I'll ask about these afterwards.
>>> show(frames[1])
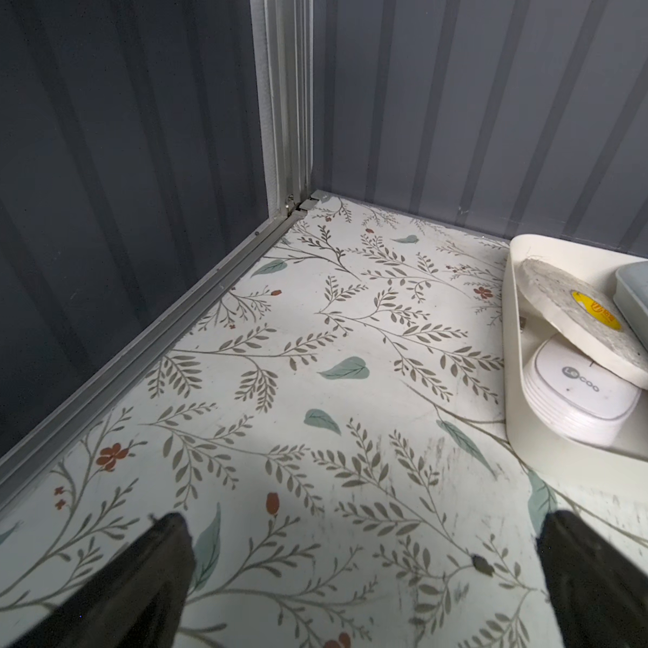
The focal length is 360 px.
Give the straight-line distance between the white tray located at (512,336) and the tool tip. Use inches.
6.5 in.
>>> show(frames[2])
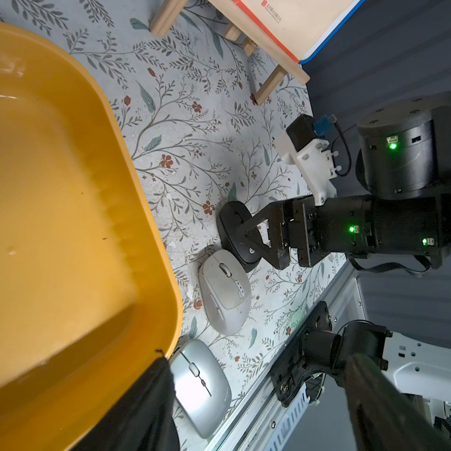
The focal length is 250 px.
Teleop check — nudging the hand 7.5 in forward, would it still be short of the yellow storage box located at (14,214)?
No.
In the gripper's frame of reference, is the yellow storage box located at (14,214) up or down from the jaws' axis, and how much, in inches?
Up 0.4 in.
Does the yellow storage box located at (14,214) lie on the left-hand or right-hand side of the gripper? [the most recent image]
Left.
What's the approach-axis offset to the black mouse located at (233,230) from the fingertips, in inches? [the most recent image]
9.0 in.
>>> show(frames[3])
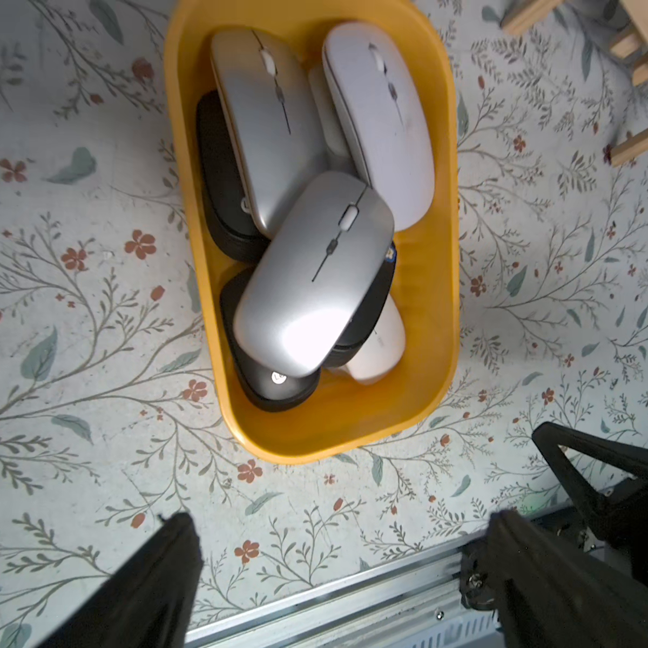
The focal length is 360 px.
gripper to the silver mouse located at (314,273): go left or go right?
Left.
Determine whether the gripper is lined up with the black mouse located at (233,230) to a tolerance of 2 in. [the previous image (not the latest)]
No.
